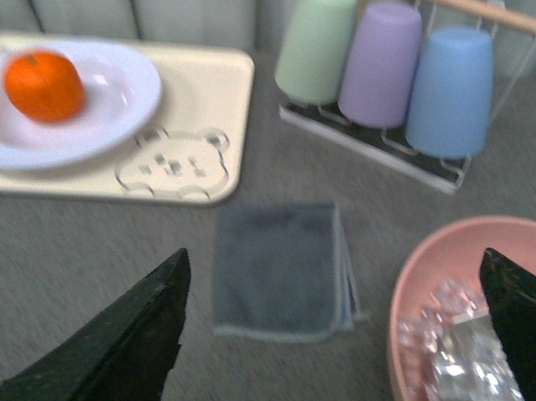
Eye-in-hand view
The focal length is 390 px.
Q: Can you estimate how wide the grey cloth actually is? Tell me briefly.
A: The grey cloth: about 12.4 cm.
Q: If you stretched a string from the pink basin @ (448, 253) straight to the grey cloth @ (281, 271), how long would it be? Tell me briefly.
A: Around 14.1 cm.
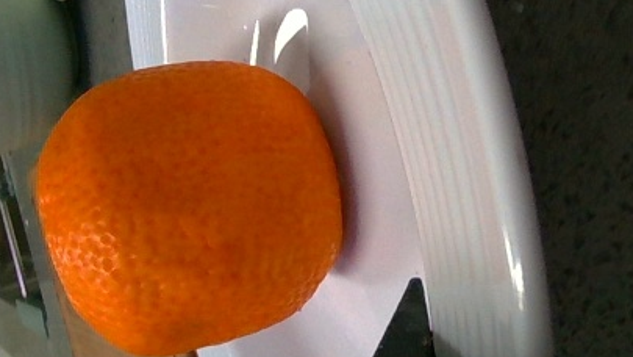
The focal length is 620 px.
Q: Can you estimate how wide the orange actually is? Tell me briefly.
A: The orange: about 6.5 cm.
